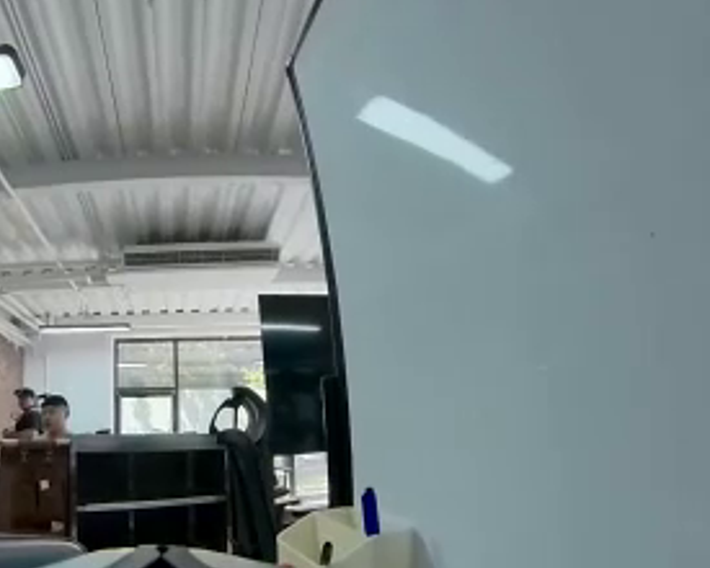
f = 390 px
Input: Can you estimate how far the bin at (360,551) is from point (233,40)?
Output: 2.20 m
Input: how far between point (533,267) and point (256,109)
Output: 2.37 m
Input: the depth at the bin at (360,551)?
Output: 0.32 m
